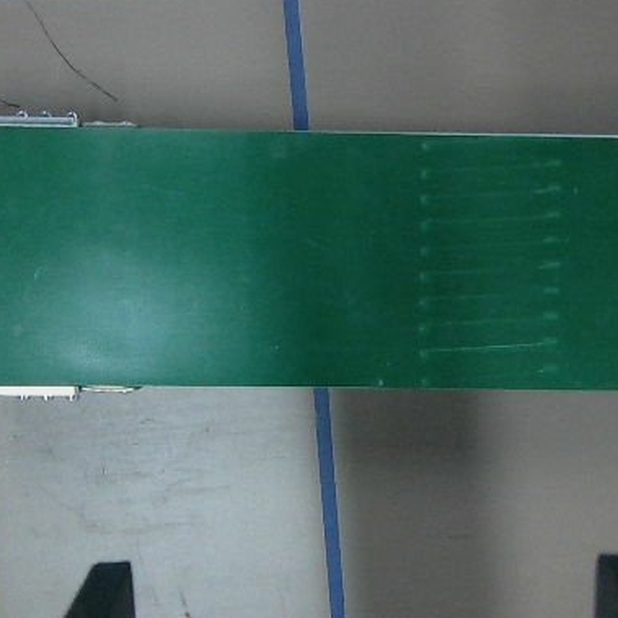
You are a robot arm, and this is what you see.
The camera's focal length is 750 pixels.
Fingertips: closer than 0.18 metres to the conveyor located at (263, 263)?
Nope.

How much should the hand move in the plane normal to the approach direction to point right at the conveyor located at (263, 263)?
Left by 0.034 metres / up by 0.051 metres.

